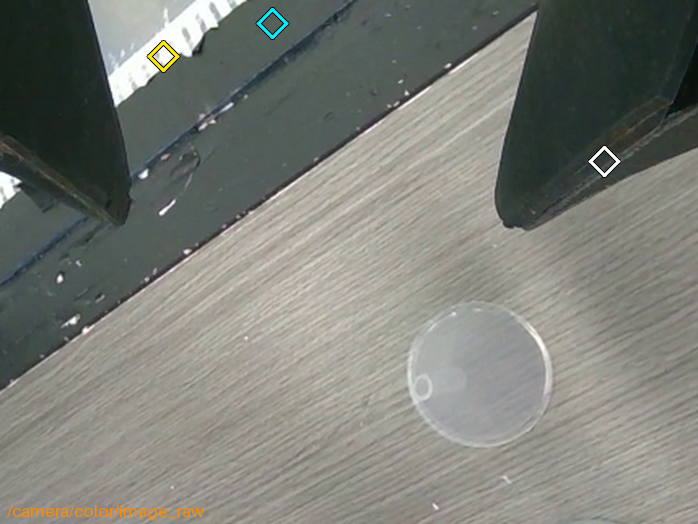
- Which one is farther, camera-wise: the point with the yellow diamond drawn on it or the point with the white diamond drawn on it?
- the point with the yellow diamond drawn on it
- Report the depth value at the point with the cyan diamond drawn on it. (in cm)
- approximately 34.7 centimetres
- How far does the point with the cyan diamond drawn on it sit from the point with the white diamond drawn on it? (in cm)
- approximately 28.1 centimetres
